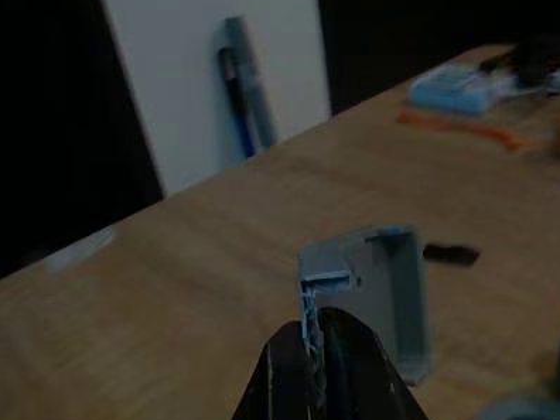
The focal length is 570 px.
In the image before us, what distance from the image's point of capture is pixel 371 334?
0.094 m

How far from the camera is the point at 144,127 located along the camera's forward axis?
2.571 ft

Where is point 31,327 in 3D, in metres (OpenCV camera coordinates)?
(-0.157, 0.074, 0.355)

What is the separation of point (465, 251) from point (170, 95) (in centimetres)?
55.4

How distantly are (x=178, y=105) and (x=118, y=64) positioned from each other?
10.2 cm

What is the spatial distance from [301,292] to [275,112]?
797 mm

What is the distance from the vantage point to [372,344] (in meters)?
0.091

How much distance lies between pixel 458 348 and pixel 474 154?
22.1cm

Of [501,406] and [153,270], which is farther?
[153,270]

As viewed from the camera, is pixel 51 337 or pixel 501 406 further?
pixel 51 337

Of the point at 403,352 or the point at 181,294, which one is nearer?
the point at 403,352

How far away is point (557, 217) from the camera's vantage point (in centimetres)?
35.5

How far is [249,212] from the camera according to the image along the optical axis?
434mm

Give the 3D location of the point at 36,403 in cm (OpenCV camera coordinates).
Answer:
(-12.8, 10.2, 29.2)

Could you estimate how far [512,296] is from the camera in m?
0.298

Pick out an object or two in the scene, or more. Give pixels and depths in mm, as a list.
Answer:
- white wall [201, 34]: 794 mm

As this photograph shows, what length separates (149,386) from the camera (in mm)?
287

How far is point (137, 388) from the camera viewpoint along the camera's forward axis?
0.287 metres
